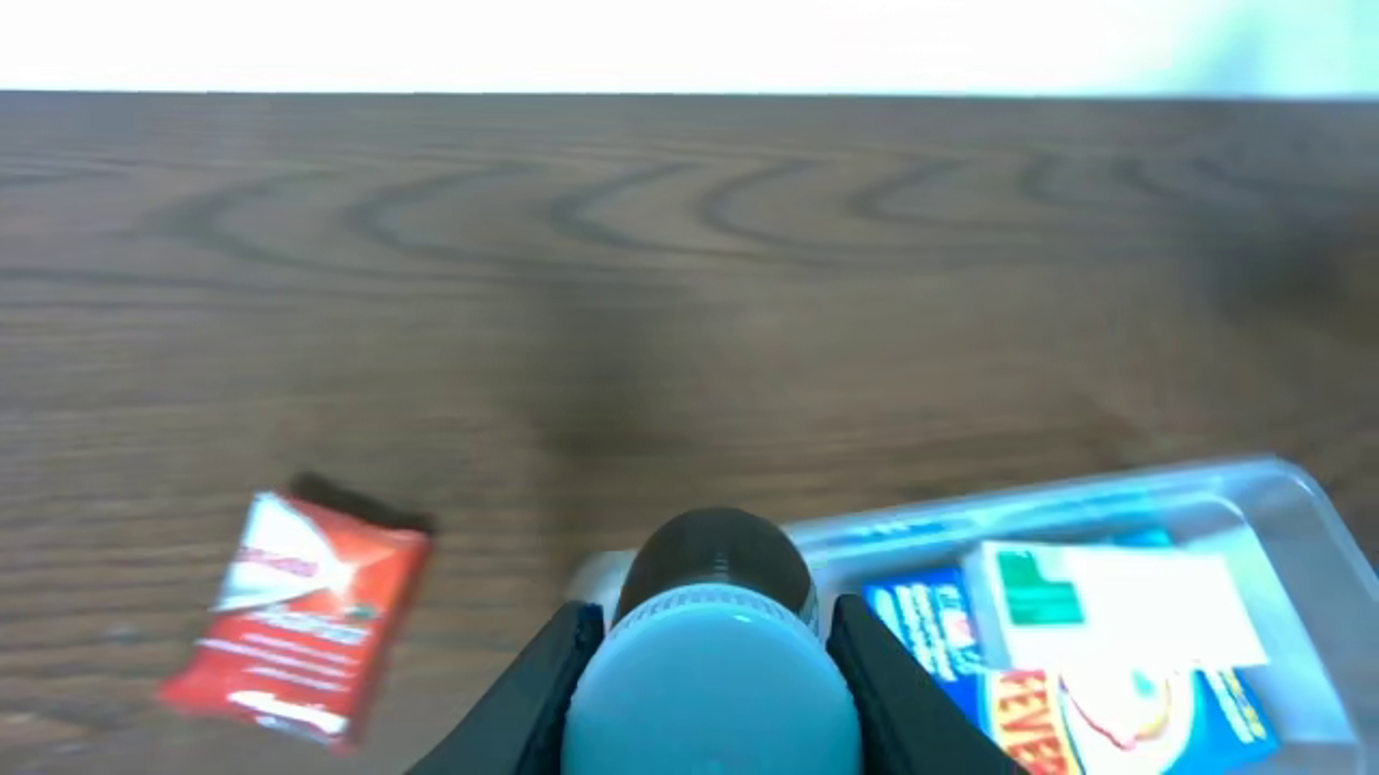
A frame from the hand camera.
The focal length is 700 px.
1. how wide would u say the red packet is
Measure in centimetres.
About 6.4 cm.
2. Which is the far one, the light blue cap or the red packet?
The red packet.
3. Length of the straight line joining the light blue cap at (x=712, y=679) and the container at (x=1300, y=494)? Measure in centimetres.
About 33.5 cm.
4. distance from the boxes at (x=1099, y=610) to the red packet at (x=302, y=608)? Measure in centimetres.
About 32.3 cm.
